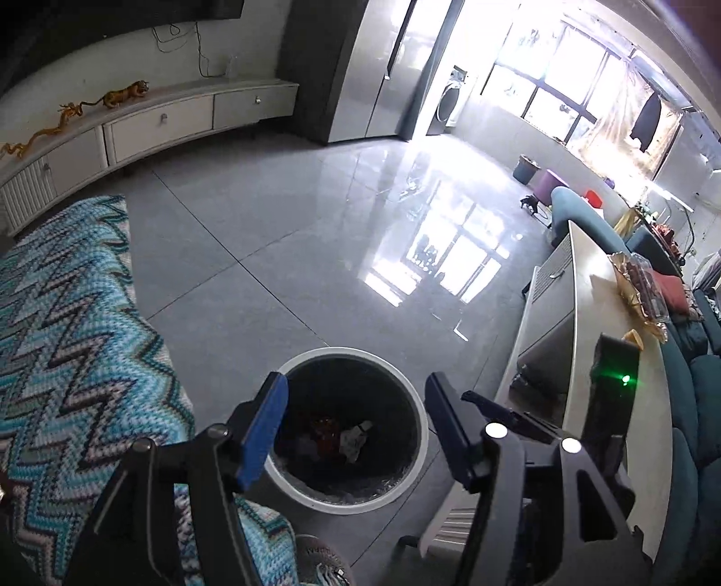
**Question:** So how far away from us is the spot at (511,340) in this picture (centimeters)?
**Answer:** 90.5 cm

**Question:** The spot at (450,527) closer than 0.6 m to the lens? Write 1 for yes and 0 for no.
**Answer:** 1

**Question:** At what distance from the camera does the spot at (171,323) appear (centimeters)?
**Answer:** 61.3 cm

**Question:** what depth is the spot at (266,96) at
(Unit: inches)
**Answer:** 47.5 in

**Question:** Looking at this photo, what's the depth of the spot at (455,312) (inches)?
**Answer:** 35.9 in

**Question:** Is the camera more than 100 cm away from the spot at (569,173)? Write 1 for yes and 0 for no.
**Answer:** 1

